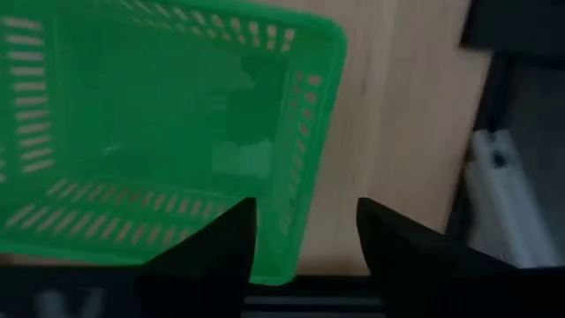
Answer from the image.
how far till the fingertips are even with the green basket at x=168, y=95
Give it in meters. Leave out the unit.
0.068
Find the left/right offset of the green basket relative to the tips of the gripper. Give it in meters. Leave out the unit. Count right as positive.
-0.076
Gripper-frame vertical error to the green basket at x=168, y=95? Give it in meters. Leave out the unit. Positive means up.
0.035
